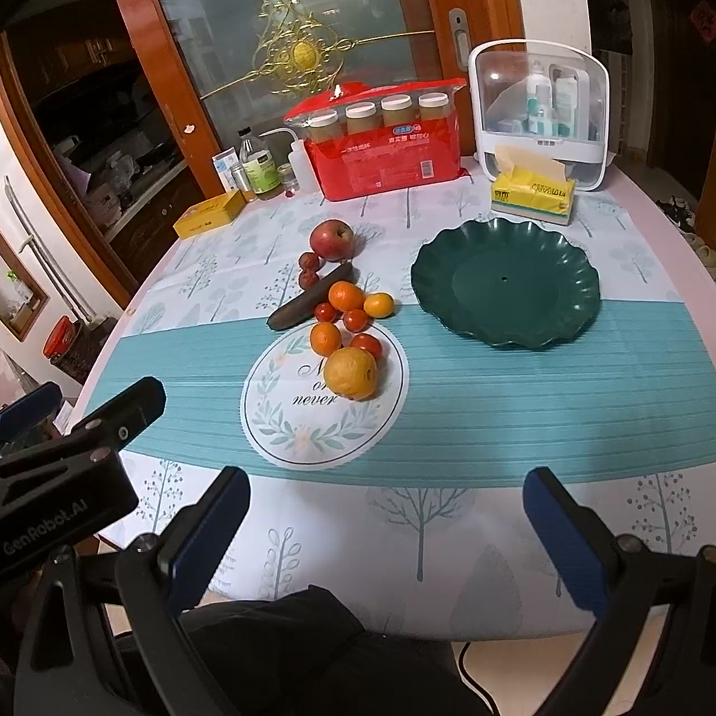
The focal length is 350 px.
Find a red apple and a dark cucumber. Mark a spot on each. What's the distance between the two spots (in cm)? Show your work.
Red apple: pixel (330, 238), depth ~ 47.1 cm
Dark cucumber: pixel (299, 310), depth ~ 43.1 cm
Difference in the image plane ~ 11.8 cm
Depth difference = 47.1 - 43.1 = 4.0 cm
Total distance = sqrt(difference in the image plane**2 + depth difference**2) = sqrt(11.8**2 + 4.0**2) = 12.5 cm
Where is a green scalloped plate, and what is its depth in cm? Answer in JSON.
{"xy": [499, 282], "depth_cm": 41.1}
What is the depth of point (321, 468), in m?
0.325
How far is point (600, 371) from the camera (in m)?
0.320
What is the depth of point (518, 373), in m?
0.341
